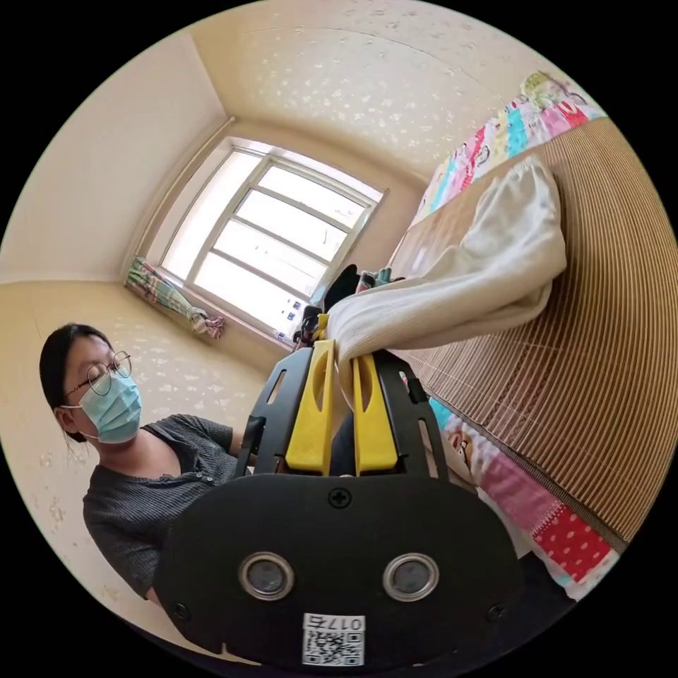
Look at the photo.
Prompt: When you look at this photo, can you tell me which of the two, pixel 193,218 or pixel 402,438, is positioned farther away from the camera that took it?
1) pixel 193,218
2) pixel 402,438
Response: 1)

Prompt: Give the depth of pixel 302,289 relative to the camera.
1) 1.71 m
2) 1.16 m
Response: 1)

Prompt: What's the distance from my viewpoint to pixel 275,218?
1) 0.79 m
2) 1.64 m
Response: 2)

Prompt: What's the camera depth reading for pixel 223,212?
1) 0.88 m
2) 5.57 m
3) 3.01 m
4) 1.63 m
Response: 4)

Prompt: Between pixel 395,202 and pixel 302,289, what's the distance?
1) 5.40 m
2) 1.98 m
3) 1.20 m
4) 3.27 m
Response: 3)

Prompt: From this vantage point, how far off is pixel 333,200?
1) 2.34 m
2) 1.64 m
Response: 2)

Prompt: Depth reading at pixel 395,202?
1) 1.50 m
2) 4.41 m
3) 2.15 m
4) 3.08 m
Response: 1)

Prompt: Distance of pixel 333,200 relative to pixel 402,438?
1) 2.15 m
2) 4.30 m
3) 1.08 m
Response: 1)

